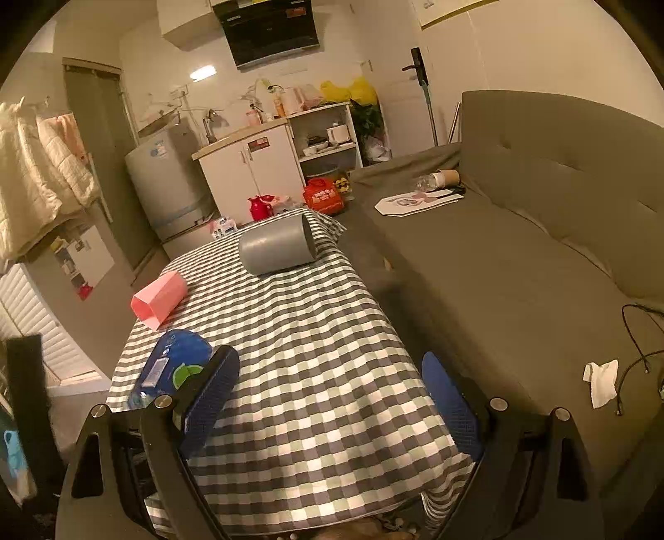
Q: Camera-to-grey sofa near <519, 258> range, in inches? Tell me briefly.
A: 21.9in from the camera.
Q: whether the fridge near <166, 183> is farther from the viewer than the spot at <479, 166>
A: yes
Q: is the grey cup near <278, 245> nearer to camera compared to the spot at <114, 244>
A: yes
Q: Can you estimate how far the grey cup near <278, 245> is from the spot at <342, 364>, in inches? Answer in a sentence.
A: That's roughly 7.5in.
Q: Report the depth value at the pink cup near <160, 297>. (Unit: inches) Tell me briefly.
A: Around 13.1in.
